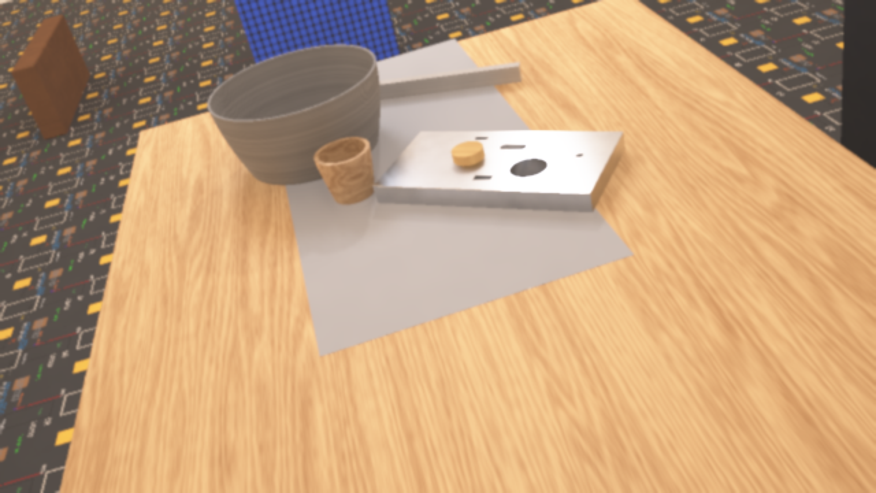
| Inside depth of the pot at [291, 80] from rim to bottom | 0.071 m |
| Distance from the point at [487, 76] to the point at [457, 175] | 0.206 m |
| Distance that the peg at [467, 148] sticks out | 0.008 m |
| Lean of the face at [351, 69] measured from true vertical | 10 deg |
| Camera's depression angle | 32 deg |
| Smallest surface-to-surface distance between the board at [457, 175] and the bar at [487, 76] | 0.117 m |
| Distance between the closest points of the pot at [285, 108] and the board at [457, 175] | 0.044 m |
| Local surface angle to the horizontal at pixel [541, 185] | 2 deg |
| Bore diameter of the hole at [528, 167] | 0.031 m |
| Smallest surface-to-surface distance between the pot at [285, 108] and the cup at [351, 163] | 0.012 m |
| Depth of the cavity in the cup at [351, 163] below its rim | 0.037 m |
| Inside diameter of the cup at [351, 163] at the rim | 0.040 m |
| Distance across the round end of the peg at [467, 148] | 0.027 m |
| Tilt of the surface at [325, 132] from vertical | 11 deg |
